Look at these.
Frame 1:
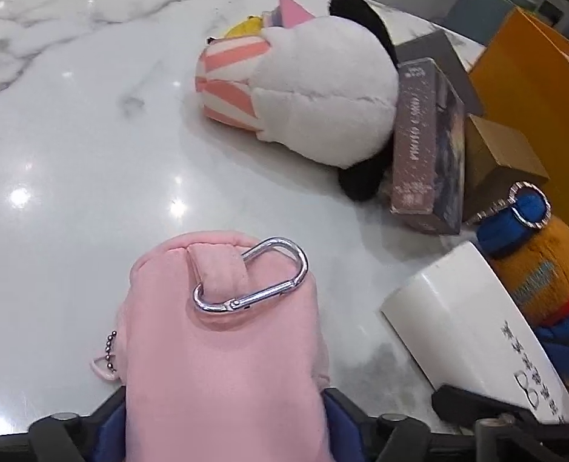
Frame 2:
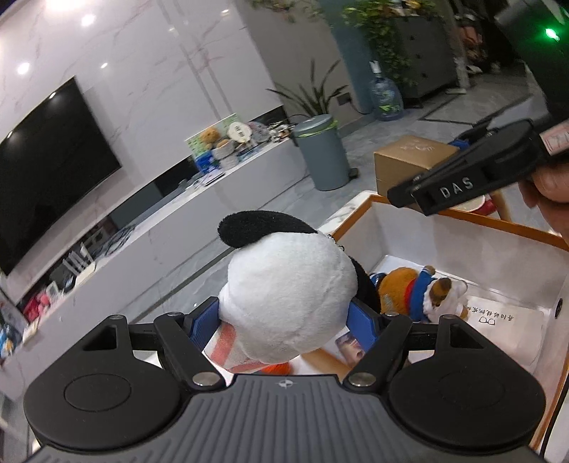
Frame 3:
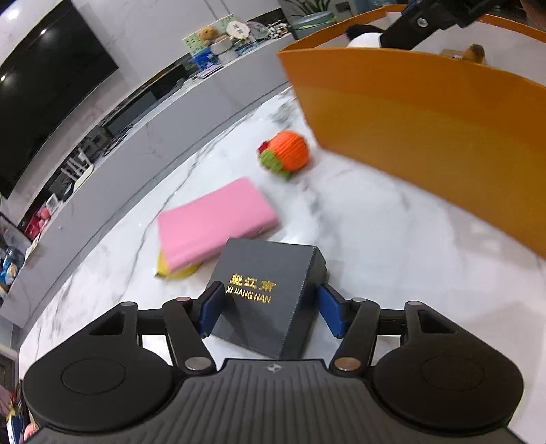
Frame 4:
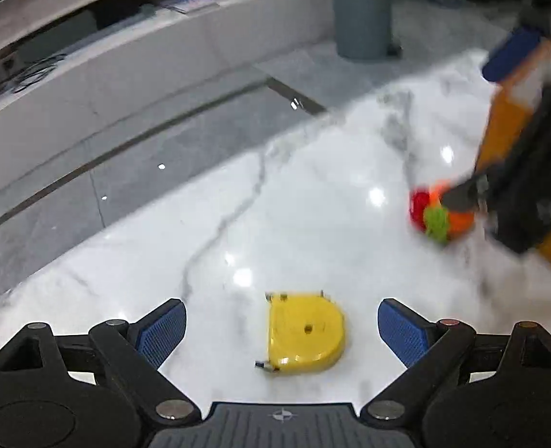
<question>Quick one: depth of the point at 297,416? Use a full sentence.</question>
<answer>The point at 297,416 is at a depth of 60 millimetres.</answer>
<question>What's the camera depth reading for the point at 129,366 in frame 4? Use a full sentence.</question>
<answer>The z-distance from the camera to the point at 129,366 in frame 4 is 75 millimetres.</answer>
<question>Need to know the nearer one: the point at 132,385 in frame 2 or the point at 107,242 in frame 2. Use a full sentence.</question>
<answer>The nearer to the camera, of the point at 132,385 in frame 2 and the point at 107,242 in frame 2, is the point at 132,385 in frame 2.</answer>
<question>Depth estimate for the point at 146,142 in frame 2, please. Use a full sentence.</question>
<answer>In camera coordinates, the point at 146,142 in frame 2 has a depth of 1258 millimetres.</answer>
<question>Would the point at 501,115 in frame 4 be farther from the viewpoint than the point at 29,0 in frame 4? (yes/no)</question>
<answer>no</answer>
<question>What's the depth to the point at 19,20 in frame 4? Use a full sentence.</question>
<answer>The picture puts the point at 19,20 in frame 4 at a depth of 881 millimetres.</answer>
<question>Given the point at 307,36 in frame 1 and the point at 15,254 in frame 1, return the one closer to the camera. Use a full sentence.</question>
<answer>From the camera's viewpoint, the closer of the point at 307,36 in frame 1 and the point at 15,254 in frame 1 is the point at 15,254 in frame 1.</answer>
